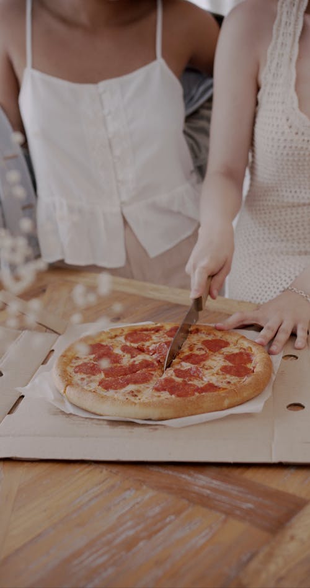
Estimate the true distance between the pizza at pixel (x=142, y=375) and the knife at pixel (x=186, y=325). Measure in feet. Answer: 0.4 feet
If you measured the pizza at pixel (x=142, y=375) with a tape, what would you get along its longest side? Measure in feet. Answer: 1.0 feet
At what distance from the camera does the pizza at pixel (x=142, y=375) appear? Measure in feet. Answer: 4.7 feet
